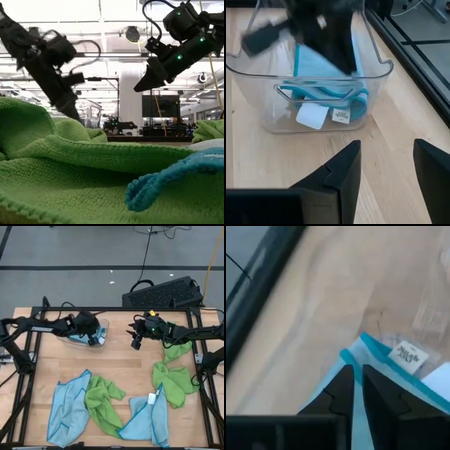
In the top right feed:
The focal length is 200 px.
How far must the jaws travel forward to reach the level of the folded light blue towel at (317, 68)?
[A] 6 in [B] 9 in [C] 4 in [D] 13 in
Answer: B
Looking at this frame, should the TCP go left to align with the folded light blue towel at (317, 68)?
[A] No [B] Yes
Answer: B
